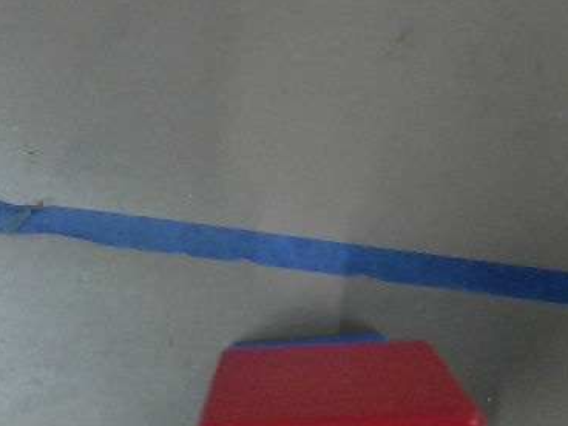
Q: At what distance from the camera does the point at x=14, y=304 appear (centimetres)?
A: Approximately 21.5 centimetres.
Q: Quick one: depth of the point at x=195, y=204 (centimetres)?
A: Roughly 21.2 centimetres from the viewpoint.
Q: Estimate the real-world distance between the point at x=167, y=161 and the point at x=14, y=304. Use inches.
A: It comes to 2.5 inches.
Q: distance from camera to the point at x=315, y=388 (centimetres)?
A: That's 15.0 centimetres.
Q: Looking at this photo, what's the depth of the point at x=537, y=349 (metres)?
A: 0.215 metres, roughly.
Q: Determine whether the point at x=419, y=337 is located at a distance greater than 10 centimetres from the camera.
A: yes
